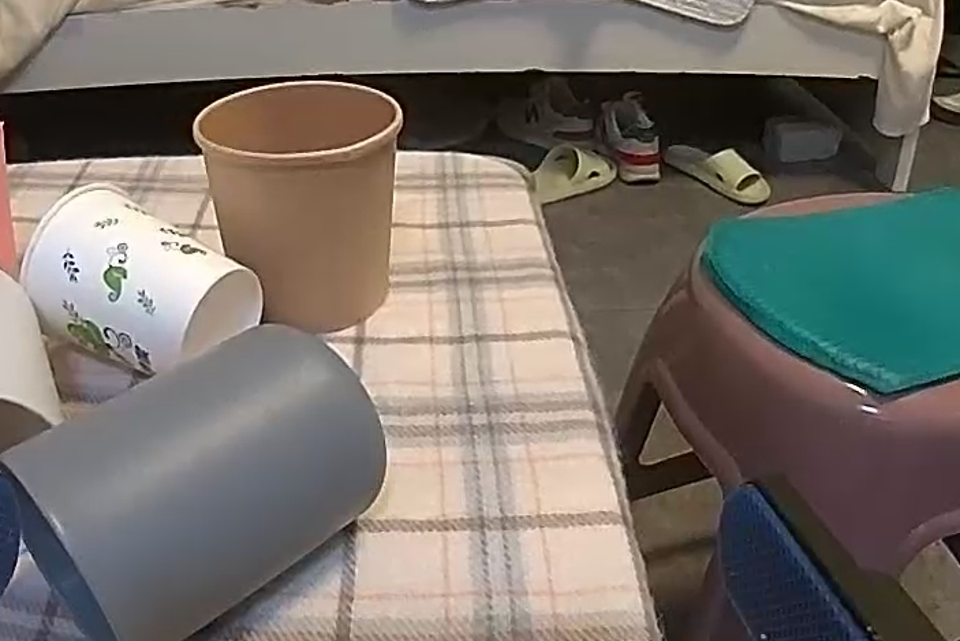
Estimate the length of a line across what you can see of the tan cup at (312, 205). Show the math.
Actual size ≈ 7.6 cm
Endpoints: (209, 197), (392, 212)
Size in pixels = √((392 - 209)² + (212 - 197)²) = 184 px
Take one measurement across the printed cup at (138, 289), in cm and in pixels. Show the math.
Actual size ≈ 5.9 cm
Endpoints: (98, 355), (176, 228)
Size in pixels = √((176 - 98)² + (355 - 228)²) = 149 px
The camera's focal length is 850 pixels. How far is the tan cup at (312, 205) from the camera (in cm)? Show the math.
Distance = focal length × actual size / size in pixels = 850 × 7.6 / 184 = 35.1 cm
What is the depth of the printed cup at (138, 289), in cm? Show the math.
Distance = focal length × actual size / size in pixels = 850 × 5.9 / 149 = 33.7 cm
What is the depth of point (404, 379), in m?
0.331
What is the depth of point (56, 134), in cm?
159.5
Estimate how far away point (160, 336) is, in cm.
30.1
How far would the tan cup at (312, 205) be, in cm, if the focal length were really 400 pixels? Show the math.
Distance = focal length × actual size / size in pixels = 400 × 7.6 / 184 = 16.5 cm
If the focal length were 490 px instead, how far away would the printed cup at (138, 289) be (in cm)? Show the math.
Distance = focal length × actual size / size in pixels = 490 × 5.9 / 149 = 19.4 cm
